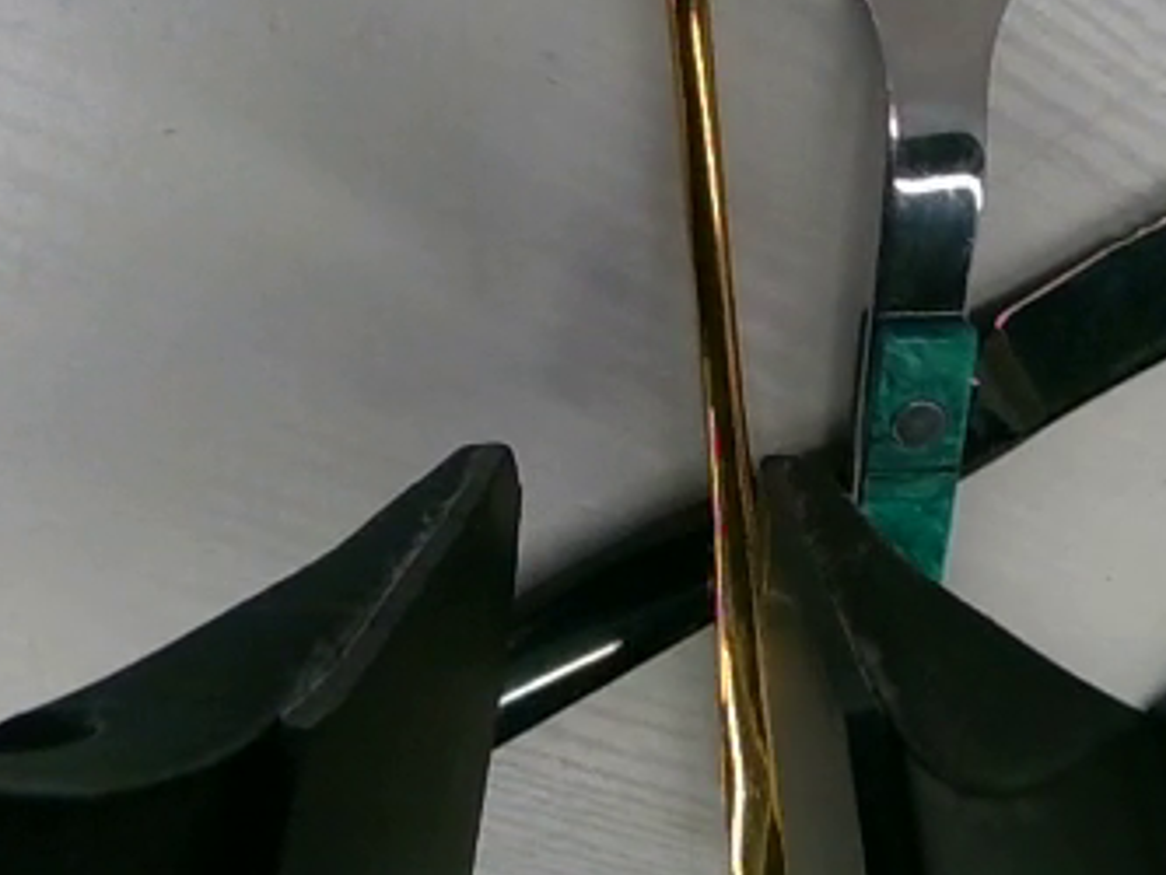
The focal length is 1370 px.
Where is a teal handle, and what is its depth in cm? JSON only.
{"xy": [922, 362], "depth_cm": 15.6}
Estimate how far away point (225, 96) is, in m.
0.14
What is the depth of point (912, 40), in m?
0.15
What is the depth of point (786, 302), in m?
0.16
